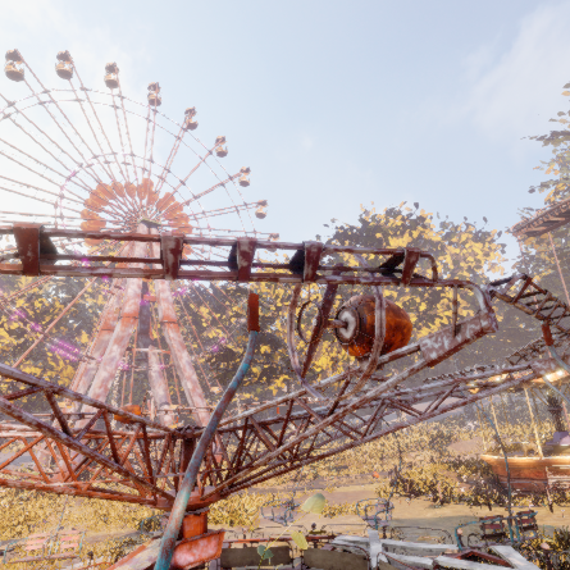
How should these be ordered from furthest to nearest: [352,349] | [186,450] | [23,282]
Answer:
[23,282], [186,450], [352,349]

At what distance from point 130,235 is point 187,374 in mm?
43153

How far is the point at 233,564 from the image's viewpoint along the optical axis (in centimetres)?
821

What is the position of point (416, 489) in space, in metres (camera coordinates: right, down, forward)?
(6.28, 9.75, 18.93)

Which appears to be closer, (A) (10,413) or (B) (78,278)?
(A) (10,413)

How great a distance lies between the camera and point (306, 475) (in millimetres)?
33224

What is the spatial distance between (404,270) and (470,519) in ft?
51.2

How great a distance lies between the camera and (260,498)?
19.9 metres

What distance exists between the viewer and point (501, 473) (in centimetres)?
1956

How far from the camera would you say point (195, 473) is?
4.09 ft

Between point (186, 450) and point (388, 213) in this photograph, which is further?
point (388, 213)

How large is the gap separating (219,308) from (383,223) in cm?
3601

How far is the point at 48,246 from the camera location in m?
1.70

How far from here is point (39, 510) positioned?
22.2m

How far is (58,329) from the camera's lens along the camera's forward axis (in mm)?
50093

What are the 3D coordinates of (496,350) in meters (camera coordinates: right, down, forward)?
(35.95, 11.19, 67.94)

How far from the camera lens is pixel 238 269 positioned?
1766mm

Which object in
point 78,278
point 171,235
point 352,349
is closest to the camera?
point 171,235

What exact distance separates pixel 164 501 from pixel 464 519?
12.9 metres

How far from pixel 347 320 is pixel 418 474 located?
23.4m

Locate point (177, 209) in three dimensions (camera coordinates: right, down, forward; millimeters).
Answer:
(-13362, -9347, 52140)

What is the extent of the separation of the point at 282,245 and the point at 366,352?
1295mm

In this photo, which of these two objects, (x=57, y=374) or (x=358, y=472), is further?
(x=57, y=374)
